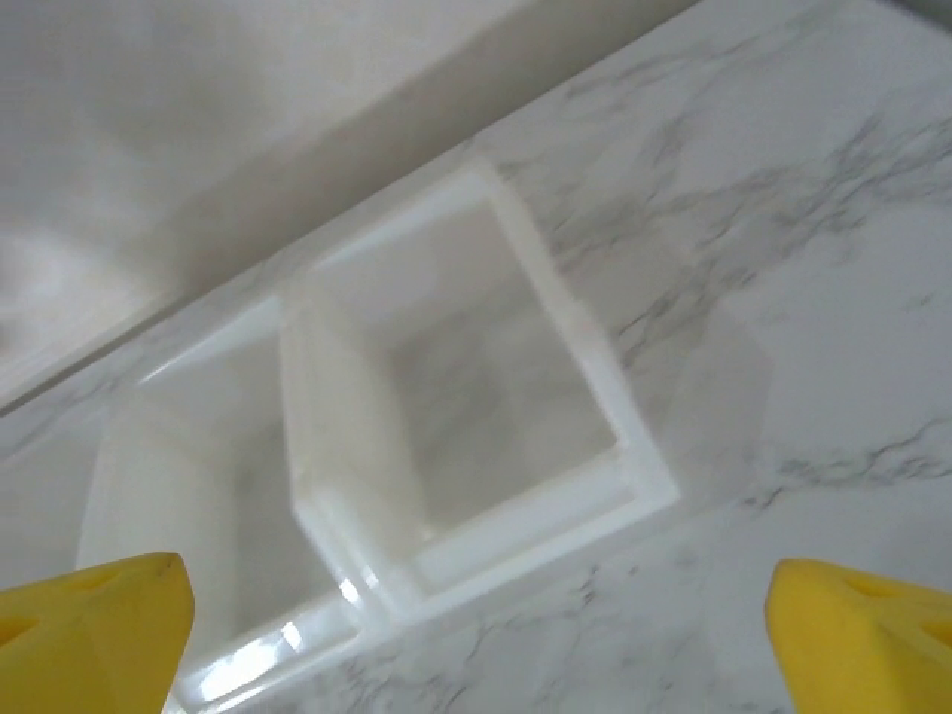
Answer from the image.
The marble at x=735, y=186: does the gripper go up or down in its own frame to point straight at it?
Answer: up
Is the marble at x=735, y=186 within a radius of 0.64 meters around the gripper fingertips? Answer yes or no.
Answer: yes
